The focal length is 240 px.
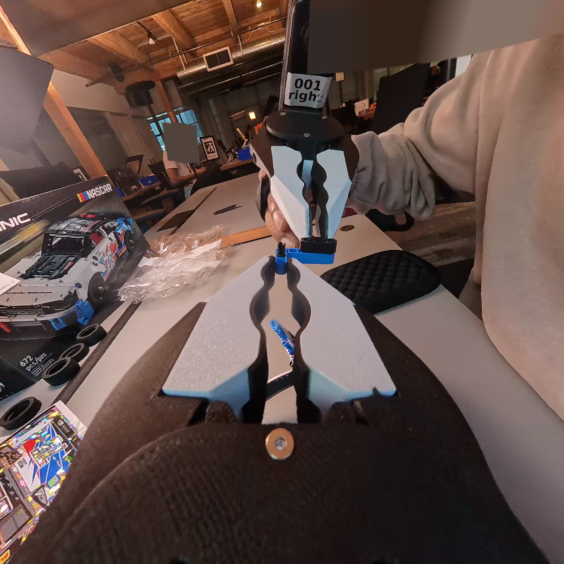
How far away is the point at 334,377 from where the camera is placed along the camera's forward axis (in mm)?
68

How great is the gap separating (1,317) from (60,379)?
133mm

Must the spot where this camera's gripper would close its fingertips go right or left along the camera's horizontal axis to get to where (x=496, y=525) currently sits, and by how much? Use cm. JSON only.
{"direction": "right", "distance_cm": 3.9}

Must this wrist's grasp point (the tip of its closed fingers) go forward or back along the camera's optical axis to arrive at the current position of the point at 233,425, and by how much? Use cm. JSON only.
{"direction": "back", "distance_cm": 9.9}

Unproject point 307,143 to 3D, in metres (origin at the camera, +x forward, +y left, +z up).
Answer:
(0.211, -0.023, 0.124)

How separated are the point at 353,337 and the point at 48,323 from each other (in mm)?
569

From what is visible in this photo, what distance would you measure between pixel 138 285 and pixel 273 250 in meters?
0.317

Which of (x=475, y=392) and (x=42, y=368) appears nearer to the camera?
(x=475, y=392)

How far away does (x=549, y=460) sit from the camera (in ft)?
0.583

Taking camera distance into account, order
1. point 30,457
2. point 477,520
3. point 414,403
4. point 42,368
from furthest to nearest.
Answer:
1. point 42,368
2. point 30,457
3. point 414,403
4. point 477,520

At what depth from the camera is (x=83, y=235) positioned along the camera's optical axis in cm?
49.9

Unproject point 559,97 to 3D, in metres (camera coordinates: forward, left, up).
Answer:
(0.188, -0.221, 0.147)

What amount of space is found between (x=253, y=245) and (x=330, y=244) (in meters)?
0.534

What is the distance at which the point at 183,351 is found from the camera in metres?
0.075

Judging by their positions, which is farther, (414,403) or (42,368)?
(42,368)

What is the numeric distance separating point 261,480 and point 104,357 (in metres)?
0.492

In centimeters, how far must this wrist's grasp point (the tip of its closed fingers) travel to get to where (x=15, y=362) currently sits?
51.0

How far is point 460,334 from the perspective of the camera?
0.280 m

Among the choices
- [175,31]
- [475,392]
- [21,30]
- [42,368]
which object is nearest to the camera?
[475,392]

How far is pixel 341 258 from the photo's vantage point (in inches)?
19.27

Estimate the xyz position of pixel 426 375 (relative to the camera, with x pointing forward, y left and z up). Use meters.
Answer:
(0.069, -0.042, -0.027)

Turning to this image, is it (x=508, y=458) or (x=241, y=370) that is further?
(x=508, y=458)

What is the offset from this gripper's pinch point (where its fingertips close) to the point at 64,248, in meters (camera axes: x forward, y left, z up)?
(0.310, 0.426, 0.052)

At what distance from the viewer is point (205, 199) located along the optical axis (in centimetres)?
131.7

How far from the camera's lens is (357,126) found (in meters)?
3.790

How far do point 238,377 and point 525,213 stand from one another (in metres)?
0.280

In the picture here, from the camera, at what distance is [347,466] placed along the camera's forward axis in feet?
0.154
